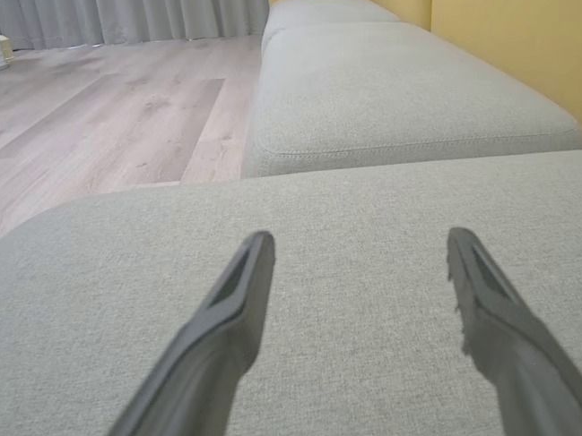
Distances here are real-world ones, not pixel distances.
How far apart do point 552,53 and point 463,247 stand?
34.82 inches

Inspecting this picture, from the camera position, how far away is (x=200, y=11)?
3528mm

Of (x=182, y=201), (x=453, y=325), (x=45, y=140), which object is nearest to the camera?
(x=453, y=325)

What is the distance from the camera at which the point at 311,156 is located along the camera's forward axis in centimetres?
63.5

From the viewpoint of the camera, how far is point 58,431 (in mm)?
249

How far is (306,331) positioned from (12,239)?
0.33 m

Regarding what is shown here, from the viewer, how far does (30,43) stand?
3.70 m

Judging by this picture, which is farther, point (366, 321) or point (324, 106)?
point (324, 106)

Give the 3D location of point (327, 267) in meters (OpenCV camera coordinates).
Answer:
(0.028, 0.036, 0.325)

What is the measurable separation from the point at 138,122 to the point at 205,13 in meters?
2.07

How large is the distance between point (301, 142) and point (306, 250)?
333 mm

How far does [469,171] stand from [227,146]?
121.6cm

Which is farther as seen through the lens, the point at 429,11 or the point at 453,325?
the point at 429,11

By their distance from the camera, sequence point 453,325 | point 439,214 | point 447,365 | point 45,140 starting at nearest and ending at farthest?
point 447,365 → point 453,325 → point 439,214 → point 45,140

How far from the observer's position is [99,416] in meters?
0.25

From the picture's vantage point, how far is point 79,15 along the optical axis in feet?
11.75

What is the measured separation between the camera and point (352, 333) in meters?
0.27

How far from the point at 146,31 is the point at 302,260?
3.81m

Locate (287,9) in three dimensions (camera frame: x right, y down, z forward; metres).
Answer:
(-0.014, -0.987, 2.052)

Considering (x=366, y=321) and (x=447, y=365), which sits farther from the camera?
(x=366, y=321)

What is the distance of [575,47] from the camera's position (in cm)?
70.2

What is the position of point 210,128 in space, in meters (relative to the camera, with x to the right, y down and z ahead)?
(-0.306, -0.350, 1.753)

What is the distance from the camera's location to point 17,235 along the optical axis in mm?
462
